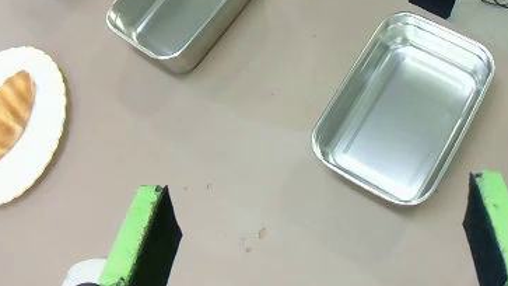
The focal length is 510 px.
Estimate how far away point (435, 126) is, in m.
0.519
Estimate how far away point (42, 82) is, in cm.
59.7
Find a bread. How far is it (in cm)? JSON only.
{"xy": [2, 115], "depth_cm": 55.4}
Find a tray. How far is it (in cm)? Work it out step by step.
Pixel: (391, 132)
Endpoints: (347, 77), (462, 137)
Apparent size = sqrt((462 - 347)^2 + (137 - 77)^2) = 130 px
Physical size: about 13.3 cm
Depth = focal length * physical size / apparent size = 510 * 13.3 / 130 = 52.2 cm
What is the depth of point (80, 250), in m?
0.509
